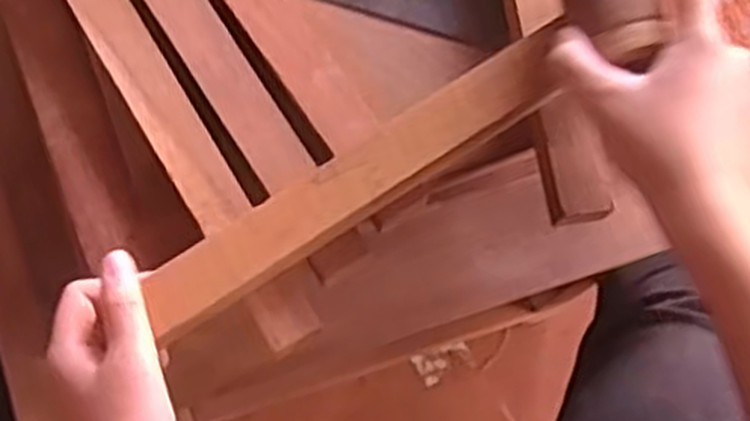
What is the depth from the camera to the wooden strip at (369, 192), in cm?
52.3
